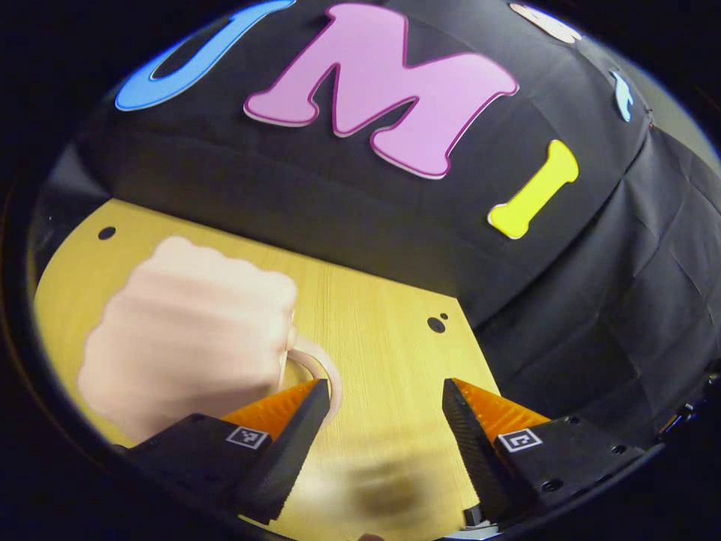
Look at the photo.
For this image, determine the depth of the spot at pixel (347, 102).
about 23.5 centimetres
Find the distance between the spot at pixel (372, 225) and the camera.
about 40.0 centimetres
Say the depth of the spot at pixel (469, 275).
about 51.6 centimetres
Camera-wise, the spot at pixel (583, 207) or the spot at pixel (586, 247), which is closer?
the spot at pixel (583, 207)
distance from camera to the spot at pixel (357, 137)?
about 27.7 centimetres
